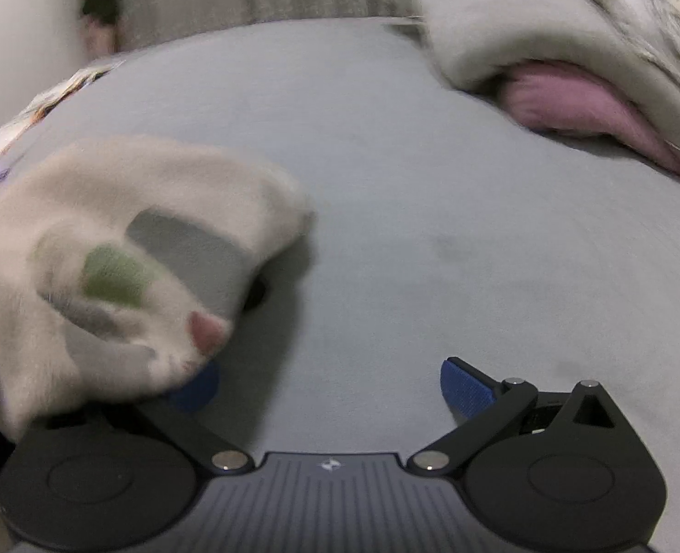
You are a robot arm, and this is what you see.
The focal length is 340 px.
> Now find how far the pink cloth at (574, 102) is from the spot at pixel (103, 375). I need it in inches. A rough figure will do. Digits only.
17
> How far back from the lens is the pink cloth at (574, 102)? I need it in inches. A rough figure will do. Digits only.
11
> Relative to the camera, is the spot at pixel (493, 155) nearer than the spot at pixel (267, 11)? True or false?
True.
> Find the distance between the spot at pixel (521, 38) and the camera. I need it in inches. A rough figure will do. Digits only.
11
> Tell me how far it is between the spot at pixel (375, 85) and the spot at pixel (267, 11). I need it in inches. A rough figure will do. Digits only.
76
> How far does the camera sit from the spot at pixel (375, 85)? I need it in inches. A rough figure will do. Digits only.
16
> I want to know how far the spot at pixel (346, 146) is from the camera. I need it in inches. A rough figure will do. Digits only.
12
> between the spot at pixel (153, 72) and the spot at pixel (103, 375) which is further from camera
spot at pixel (153, 72)
